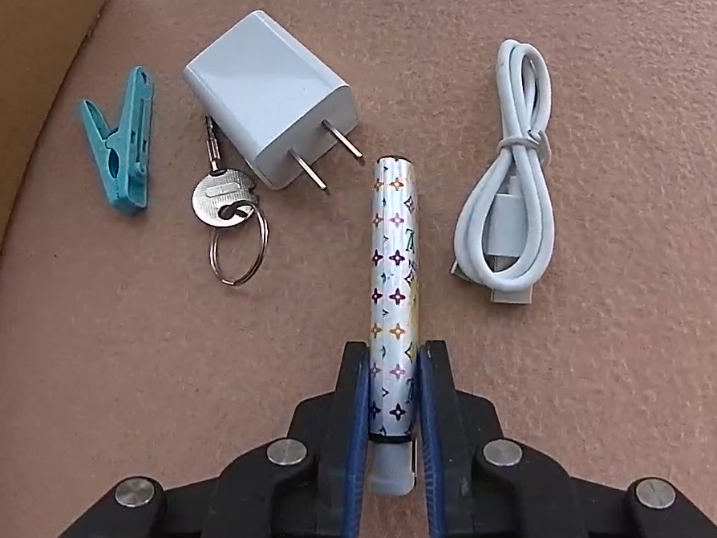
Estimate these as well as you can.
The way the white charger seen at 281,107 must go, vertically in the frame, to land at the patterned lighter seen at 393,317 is down.
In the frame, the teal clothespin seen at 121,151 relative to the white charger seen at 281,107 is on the left.
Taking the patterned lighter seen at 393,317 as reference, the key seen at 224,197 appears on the left side in the photo.
